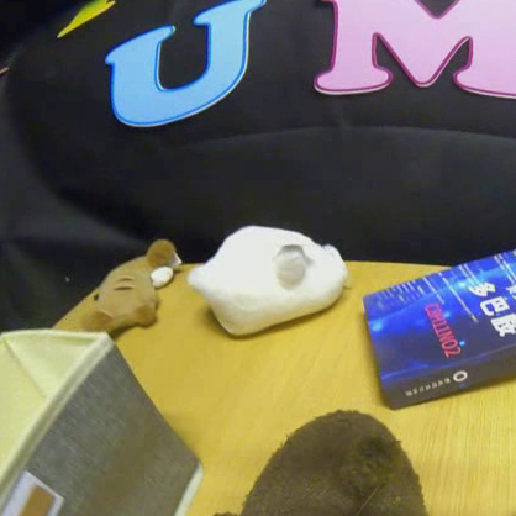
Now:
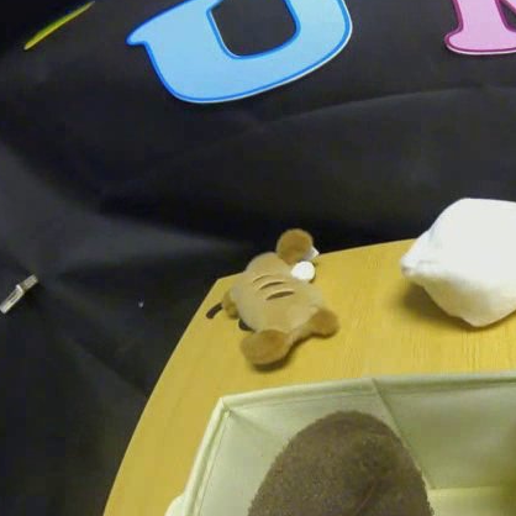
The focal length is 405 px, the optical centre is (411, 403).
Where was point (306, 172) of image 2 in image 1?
[193, 192]
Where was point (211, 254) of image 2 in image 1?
[123, 248]
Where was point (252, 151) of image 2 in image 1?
[160, 168]
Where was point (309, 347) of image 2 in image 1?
[131, 333]
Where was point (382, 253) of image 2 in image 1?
hidden
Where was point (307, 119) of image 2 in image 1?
[201, 147]
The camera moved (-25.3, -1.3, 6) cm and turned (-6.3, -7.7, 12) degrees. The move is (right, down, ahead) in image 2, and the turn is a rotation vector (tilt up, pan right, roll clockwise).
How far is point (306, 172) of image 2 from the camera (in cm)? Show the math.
Same point in image 1: (193, 192)
Lens distortion: too large to triangulate
Depth ≈ 51.5 cm
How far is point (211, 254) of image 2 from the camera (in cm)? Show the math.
Same point in image 1: (123, 248)
Lens distortion: too large to triangulate
Depth ≈ 65.4 cm
